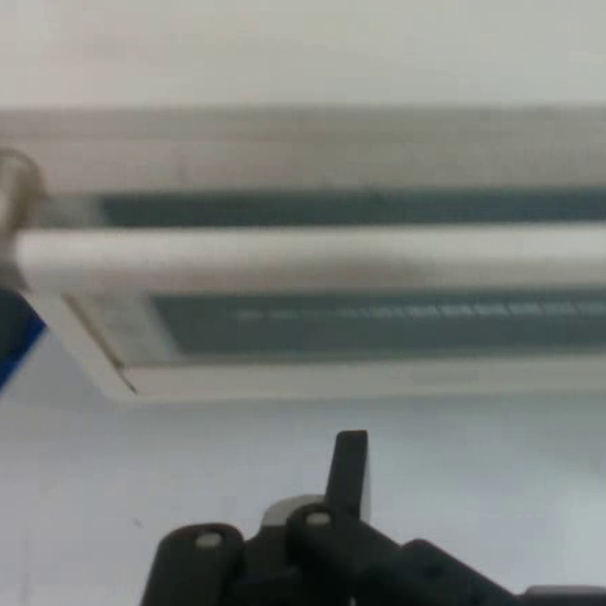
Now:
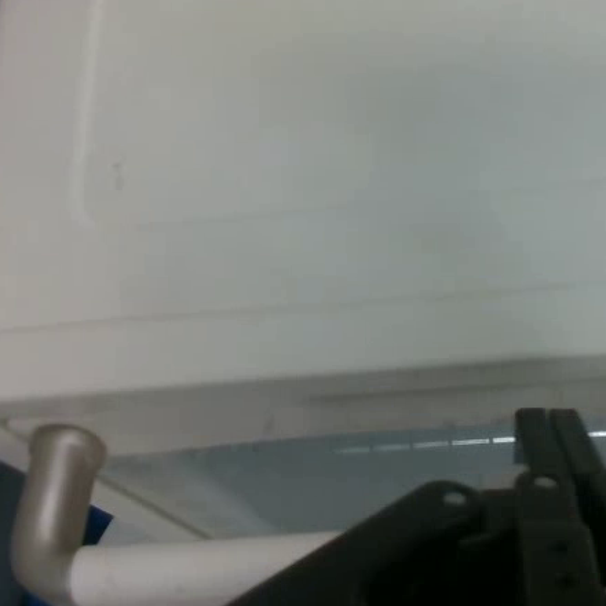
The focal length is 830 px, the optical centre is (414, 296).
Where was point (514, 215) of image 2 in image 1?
[389, 8]
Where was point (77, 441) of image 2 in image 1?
[22, 164]
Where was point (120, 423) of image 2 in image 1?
[60, 150]
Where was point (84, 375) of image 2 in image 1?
[35, 95]
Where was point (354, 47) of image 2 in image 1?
out of view
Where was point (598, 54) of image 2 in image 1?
out of view
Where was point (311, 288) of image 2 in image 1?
[226, 47]
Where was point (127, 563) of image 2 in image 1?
[65, 240]
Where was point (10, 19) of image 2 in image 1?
out of view
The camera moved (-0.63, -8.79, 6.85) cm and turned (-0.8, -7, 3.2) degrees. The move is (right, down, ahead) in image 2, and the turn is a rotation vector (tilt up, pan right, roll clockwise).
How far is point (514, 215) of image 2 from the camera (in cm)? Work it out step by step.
Same point in image 1: (389, 8)
Lens distortion: small
With the camera's turn undone = (389, 8) rotated by (0.8, 7, -3.2) degrees = (474, -7)
Parallax in y = -7 - 215 = -222 px
Pixels from centre = -7 - 296 = -303 px
Depth = (focal length × move down - pixels from centre × move ahead) / parallax = (830 × (-8.79) - (-303) × 6.85) / (-222) = (-7295.7 - (-2075.55)) / (-222) = -5220.15 / (-222) = 23.5 cm
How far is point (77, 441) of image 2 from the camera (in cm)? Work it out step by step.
Same point in image 1: (22, 164)
Lens distortion: small
With the camera's turn undone = (22, 164) rotated by (0.8, 7, -3.2) degrees = (132, 177)
Parallax in y = 177 - 441 = -264 px
Pixels from centre = 177 - 296 = -119 px
Depth = (focal length × move down - pixels from centre × move ahead) / parallax = (830 × (-8.79) - (-119) × 6.85) / (-264) = (-7295.7 - (-815.15)) / (-264) = -6480.55 / (-264) = 24.5 cm
